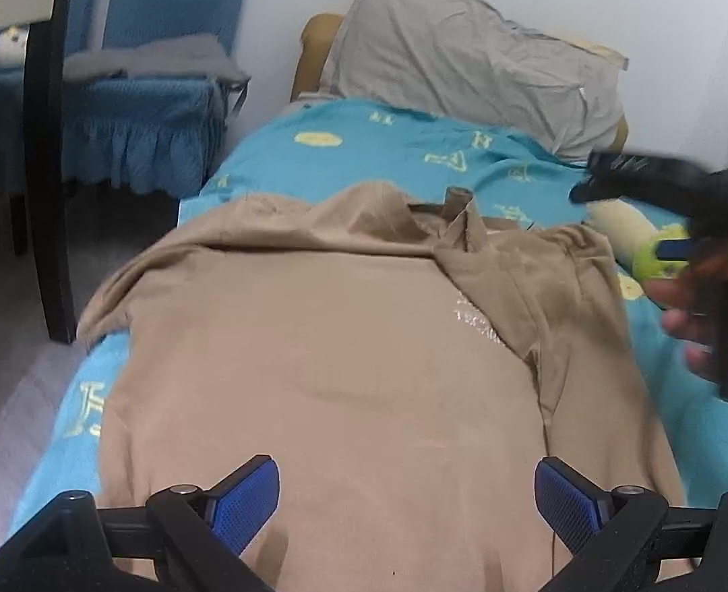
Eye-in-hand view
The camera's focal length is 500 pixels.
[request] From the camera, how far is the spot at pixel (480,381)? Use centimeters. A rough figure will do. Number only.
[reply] 31
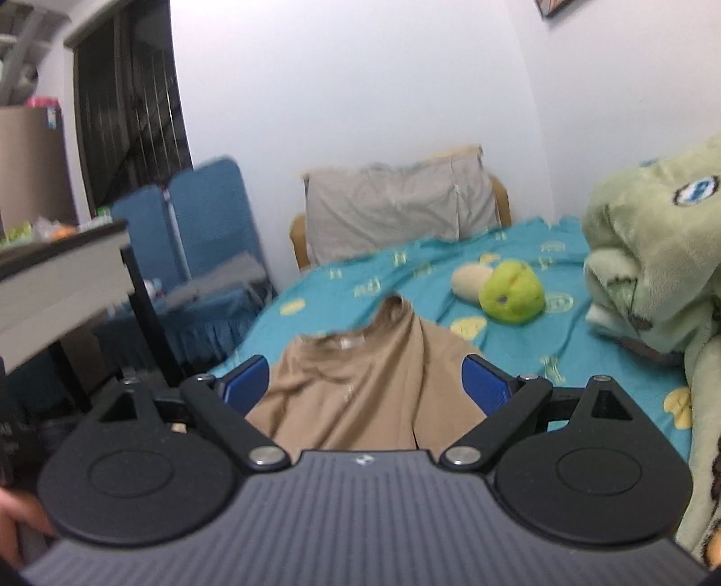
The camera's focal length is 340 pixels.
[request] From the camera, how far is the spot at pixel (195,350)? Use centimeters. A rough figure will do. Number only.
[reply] 109
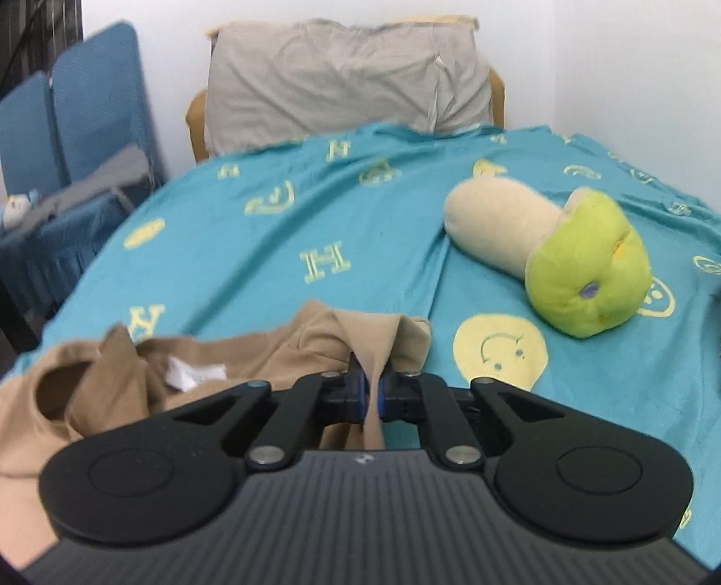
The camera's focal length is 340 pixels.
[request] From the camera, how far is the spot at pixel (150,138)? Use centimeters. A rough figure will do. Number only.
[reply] 82
